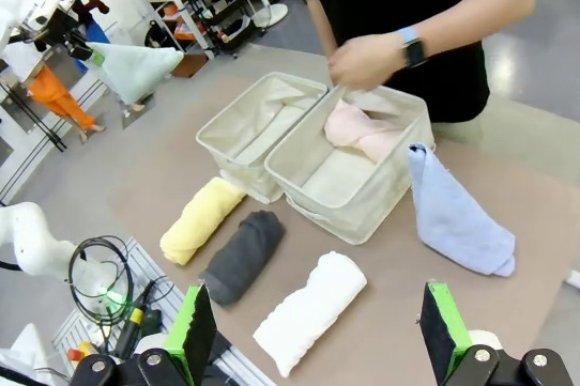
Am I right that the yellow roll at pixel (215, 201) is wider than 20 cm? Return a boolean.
false
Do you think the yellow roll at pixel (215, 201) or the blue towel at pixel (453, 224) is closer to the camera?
In the comparison between the yellow roll at pixel (215, 201) and the blue towel at pixel (453, 224), the closer to the camera is the blue towel.
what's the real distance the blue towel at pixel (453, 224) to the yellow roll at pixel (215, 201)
The blue towel at pixel (453, 224) and the yellow roll at pixel (215, 201) sit about 0.510 m from each other.
